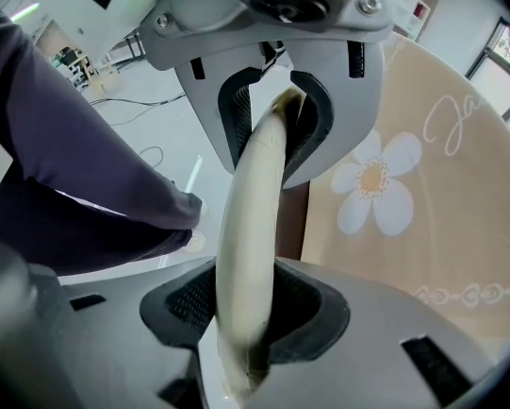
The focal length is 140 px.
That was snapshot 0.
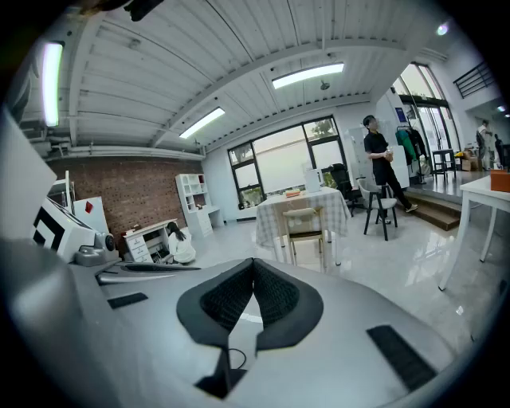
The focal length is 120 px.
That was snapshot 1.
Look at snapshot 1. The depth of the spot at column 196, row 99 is 164 cm.
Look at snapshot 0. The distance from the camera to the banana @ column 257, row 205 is 9 cm.
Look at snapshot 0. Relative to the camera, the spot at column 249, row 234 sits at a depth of 8 cm.
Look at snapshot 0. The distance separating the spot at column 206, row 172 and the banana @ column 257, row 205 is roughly 85 cm.
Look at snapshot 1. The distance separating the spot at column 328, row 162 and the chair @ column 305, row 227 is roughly 279 cm.
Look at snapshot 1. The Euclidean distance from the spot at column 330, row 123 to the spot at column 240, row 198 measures 370 cm.
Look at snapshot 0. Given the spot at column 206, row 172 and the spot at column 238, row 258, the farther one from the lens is the spot at column 206, row 172.
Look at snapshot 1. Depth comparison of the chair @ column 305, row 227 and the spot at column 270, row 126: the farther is the spot at column 270, row 126.
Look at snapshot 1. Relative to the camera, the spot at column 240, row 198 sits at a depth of 422 cm.
